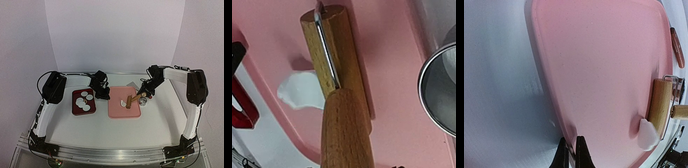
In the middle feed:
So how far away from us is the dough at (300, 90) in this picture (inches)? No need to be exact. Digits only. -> 8
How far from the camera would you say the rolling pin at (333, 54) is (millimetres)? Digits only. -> 146
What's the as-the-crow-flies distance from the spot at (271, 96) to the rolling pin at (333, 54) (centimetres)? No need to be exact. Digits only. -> 19
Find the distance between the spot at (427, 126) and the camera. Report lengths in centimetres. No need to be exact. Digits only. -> 17
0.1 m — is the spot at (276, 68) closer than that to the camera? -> no
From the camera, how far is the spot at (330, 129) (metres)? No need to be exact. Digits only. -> 0.12
